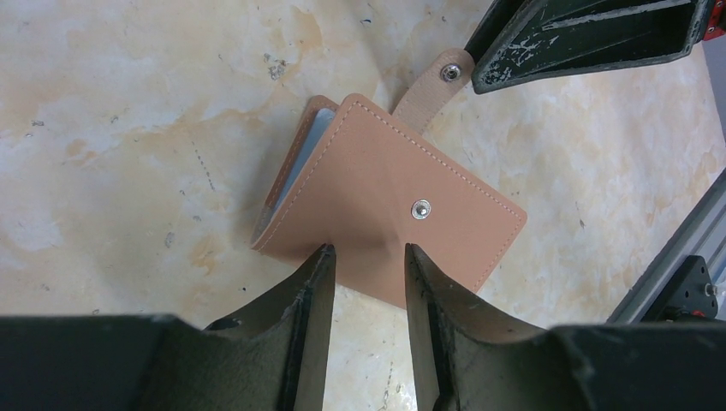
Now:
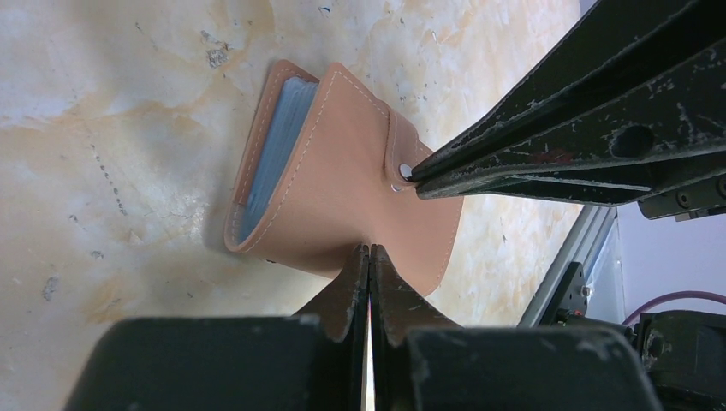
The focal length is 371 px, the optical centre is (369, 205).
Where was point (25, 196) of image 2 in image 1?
[154, 177]
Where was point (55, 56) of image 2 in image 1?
[169, 84]
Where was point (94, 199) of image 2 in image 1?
[194, 180]
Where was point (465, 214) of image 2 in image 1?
[527, 198]
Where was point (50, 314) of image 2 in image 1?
[170, 257]
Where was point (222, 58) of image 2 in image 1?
[280, 72]
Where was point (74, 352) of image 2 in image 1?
[184, 285]
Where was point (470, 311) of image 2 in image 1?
[541, 296]
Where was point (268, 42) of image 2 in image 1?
[317, 55]
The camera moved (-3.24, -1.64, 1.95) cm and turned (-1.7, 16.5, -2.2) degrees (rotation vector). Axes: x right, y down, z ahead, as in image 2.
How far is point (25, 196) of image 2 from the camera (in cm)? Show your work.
Same point in image 1: (154, 177)
Lens distortion: small
Corrected for the turn = (154, 177) rotated by (1.7, -16.5, 2.2) degrees = (-22, 144)
Shift in y = 144 - 196 = -52 px
Pixels from centre = 144 - 205 = -61 px
Depth = (focal length * move down - pixels from centre * move ahead) / shift = (371 * (-1.64) - (-61) * 1.95) / (-52) = (-608.44 - (-118.95)) / (-52) = -489.49 / (-52) = 9.4 cm
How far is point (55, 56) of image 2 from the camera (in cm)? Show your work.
Same point in image 1: (169, 84)
Lens distortion: small
Corrected for the turn = (169, 84) rotated by (1.7, -16.5, 2.2) degrees = (3, 29)
Shift in x = 3 - 55 = -52 px
Pixels from centre = 3 - 369 = -366 px
Depth = (focal length * move right - pixels from centre * move ahead) / shift = (371 * (-3.24) - (-366) * 1.95) / (-52) = (-1202.04 - (-713.7)) / (-52) = -488.34 / (-52) = 9.4 cm
